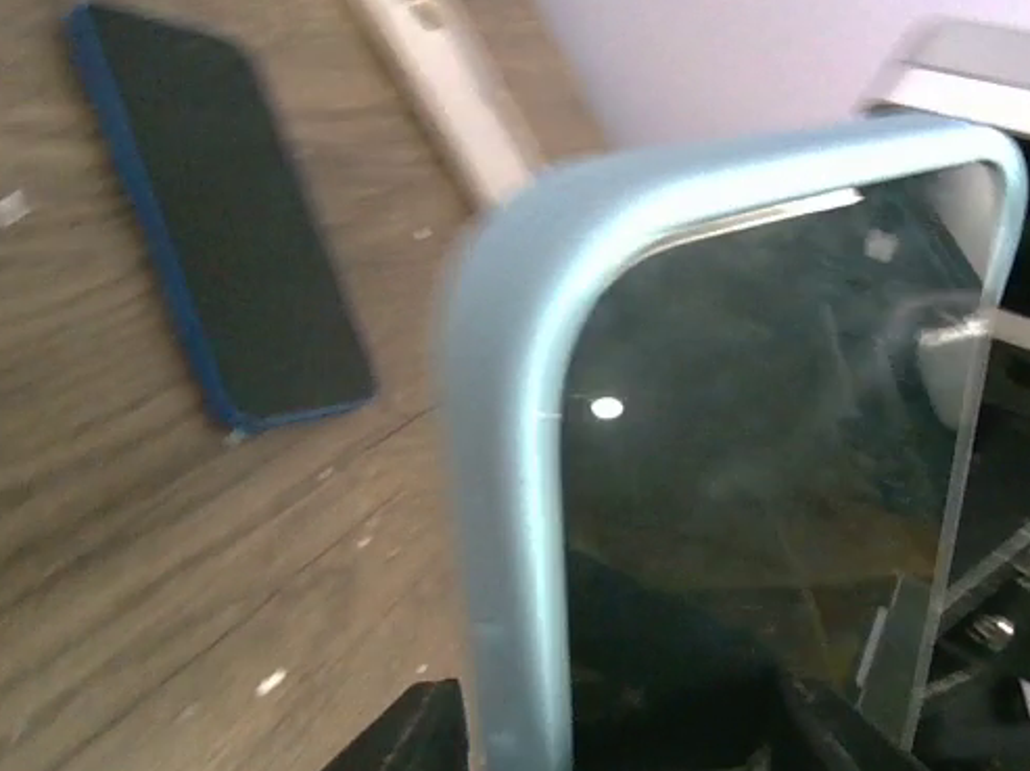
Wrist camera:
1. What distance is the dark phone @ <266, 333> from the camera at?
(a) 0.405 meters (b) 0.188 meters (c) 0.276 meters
c
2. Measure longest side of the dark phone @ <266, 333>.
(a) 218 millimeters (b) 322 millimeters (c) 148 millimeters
c
